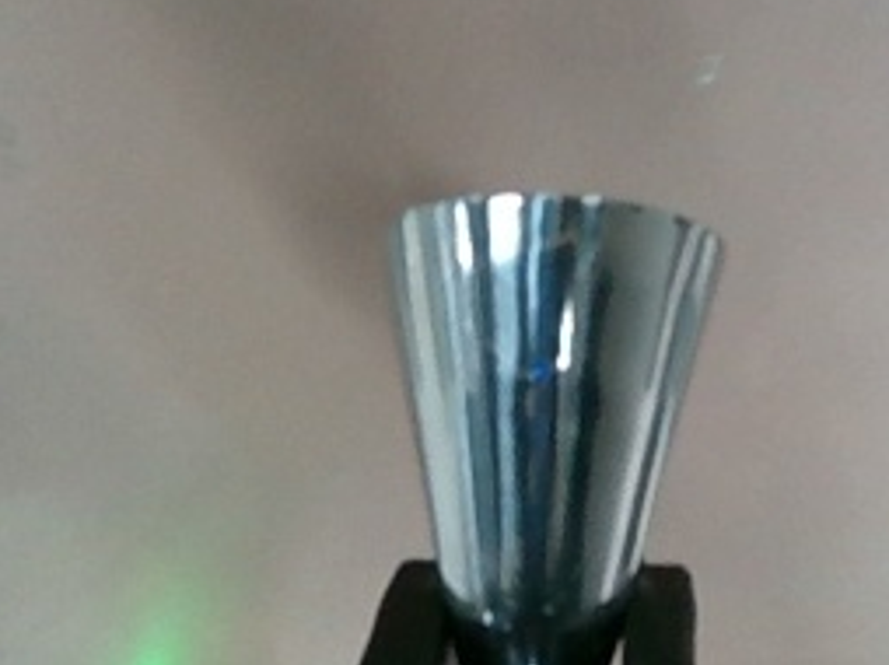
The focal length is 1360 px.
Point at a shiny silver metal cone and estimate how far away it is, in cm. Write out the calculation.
Position in the image: (554, 309)
Edge pixels: (463, 617), (569, 196)
Size in pixels = √((569 − 463)² + (617 − 196)²) = 434 px
Physical size ≈ 4.6 cm
Depth = focal length × physical size ÷ size in pixels = 1360 × 4.6 ÷ 434 = 14.4 cm
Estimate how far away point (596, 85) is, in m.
0.433
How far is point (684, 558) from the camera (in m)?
0.678
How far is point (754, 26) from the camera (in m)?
0.411
